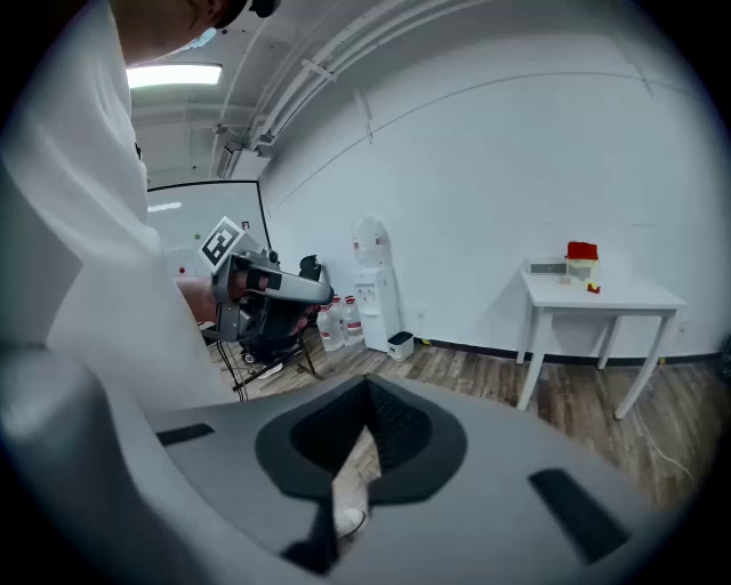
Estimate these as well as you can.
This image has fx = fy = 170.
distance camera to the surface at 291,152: 176.7 centimetres
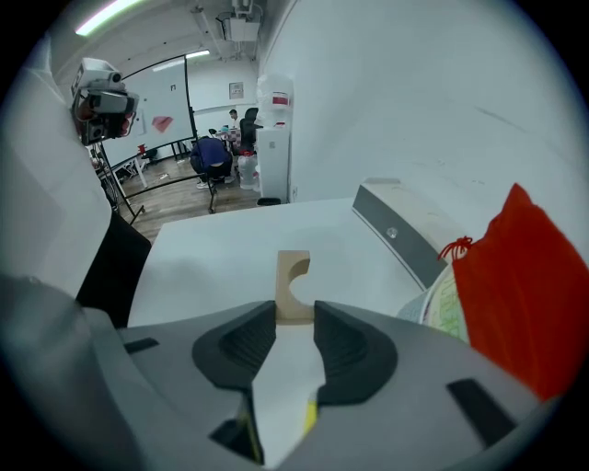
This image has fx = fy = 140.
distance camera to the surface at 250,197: 171.0 centimetres
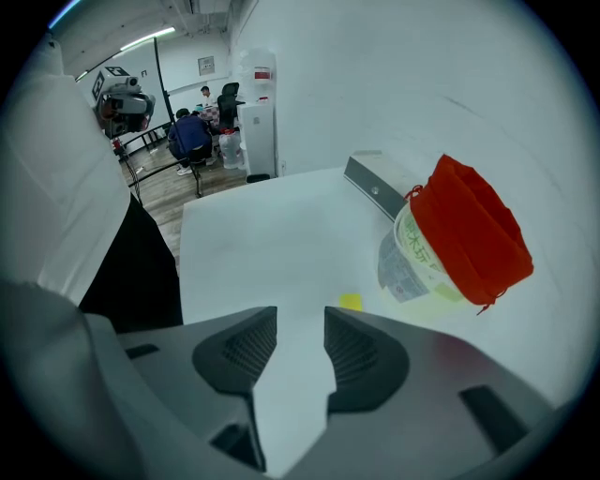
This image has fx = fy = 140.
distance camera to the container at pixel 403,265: 15.8 centimetres
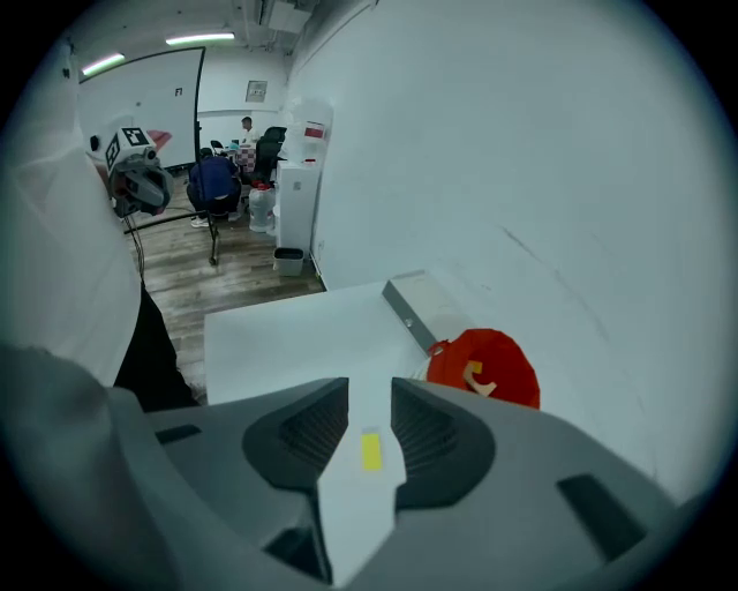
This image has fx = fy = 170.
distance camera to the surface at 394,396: 10.3 centimetres
